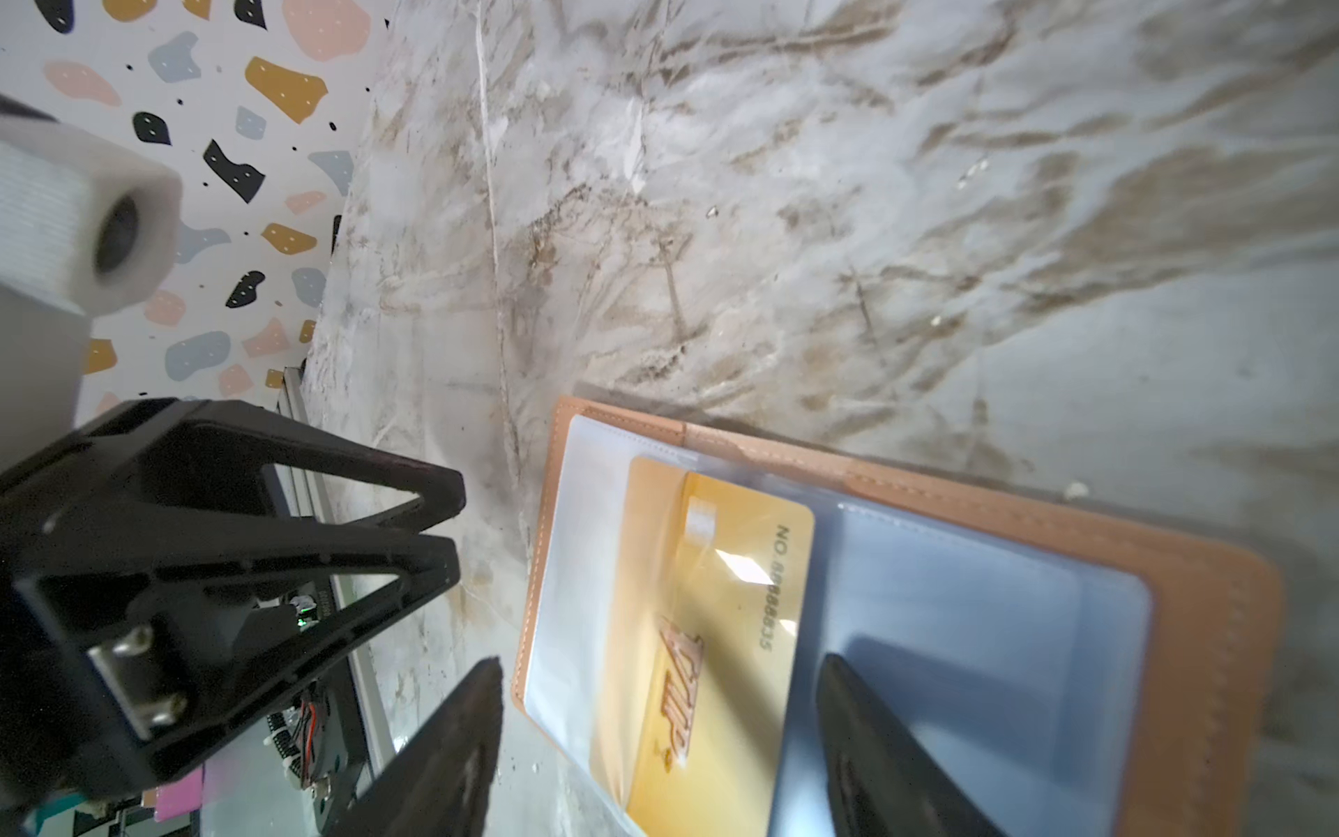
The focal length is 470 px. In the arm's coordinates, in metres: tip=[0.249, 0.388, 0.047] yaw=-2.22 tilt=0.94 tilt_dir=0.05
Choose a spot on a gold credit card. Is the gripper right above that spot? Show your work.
Gold credit card: pixel (713, 632)
Going straight down, the gripper lands at: (719, 662)
Offset right in the image ≈ -0.001 m
Offset up in the image ≈ 0.007 m
Image right, in the arm's axes = (cos(yaw), sin(yaw)) = (cos(-2.22), sin(-2.22)) = (-0.605, -0.797)
Image up, in the arm's axes = (-sin(yaw), cos(yaw)) = (0.797, -0.605)
Move = offset right × image right + offset up × image up = -0.001 × (-0.605, -0.797) + 0.007 × (0.797, -0.605) = (0.006, -0.003) m
Goal = tip + move = (0.249, 0.388) + (0.006, -0.003) = (0.255, 0.385) m
Length of the move = √(0.006² + (-0.003)²) = 0.007 m
Lined up (within 0.02 m)? 0.007 < 0.02, so yes
